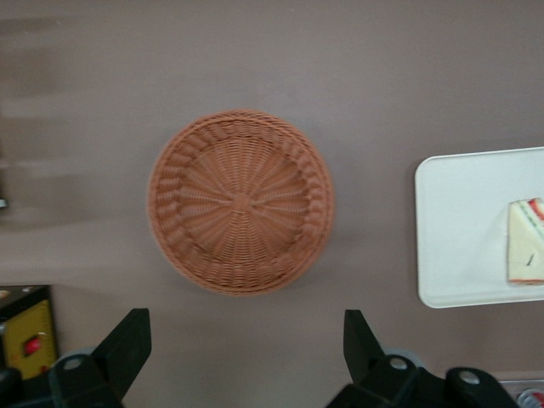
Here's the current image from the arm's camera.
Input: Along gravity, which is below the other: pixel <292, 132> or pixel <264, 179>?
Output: pixel <264, 179>
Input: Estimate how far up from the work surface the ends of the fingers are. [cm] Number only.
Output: 41.1
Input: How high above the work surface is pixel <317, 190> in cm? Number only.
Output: 4.2
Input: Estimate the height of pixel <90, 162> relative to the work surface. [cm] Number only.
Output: 0.0
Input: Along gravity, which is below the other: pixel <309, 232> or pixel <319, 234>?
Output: pixel <309, 232>
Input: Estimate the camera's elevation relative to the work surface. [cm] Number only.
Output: 56.7
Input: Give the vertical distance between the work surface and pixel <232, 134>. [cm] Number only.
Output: 1.9
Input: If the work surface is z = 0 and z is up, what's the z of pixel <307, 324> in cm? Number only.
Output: 0.0
